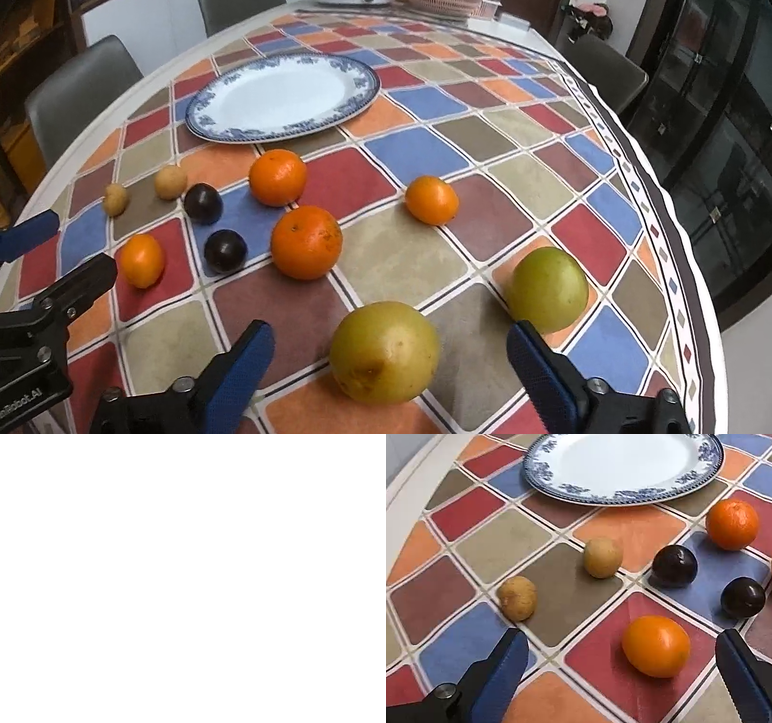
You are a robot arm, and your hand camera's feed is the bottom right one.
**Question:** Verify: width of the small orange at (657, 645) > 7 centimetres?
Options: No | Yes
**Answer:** No

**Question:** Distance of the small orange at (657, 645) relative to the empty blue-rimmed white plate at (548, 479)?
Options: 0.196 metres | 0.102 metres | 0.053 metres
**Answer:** 0.196 metres

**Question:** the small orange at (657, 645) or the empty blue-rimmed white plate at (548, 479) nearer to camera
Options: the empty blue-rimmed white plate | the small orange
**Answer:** the small orange

